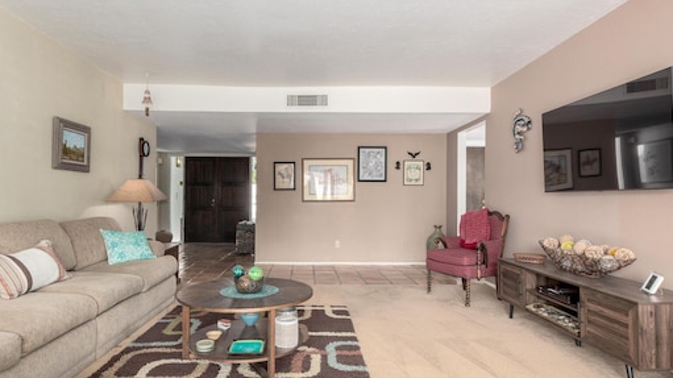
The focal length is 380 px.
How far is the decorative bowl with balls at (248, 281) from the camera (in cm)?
251.8
